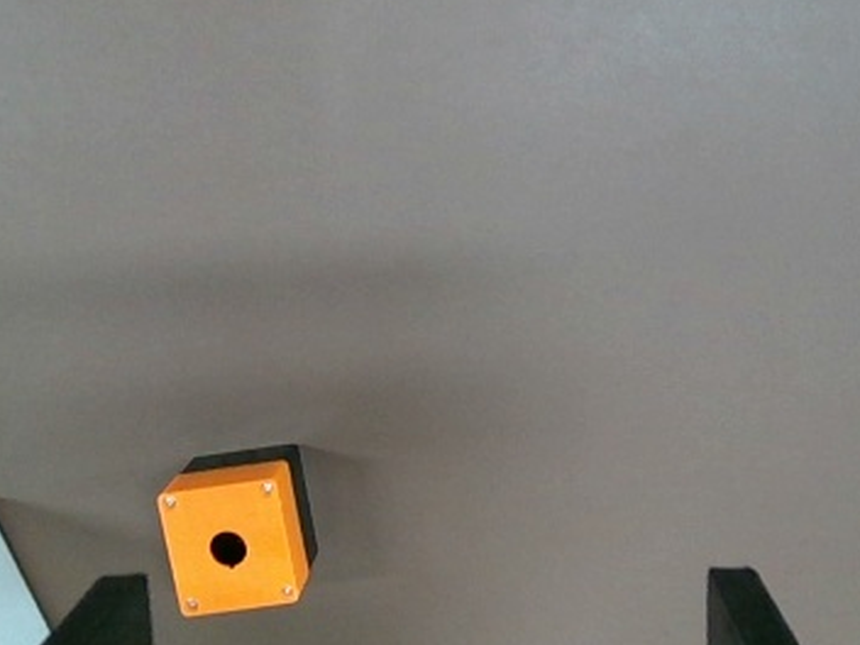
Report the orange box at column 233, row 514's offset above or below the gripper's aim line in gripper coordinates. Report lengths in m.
You'd move 0.142 m down.

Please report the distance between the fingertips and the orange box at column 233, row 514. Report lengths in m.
Distance is 0.422 m.

